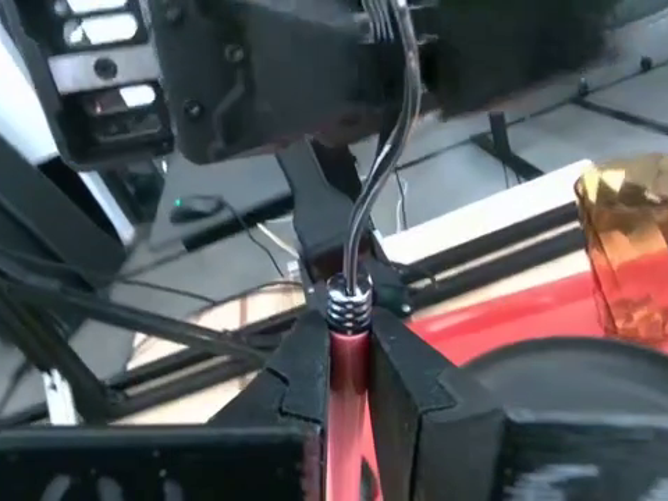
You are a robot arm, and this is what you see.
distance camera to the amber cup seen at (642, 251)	377 mm
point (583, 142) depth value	2524 mm
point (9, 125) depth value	2756 mm
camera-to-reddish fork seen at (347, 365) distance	93 mm
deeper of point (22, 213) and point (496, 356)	Point (22, 213)
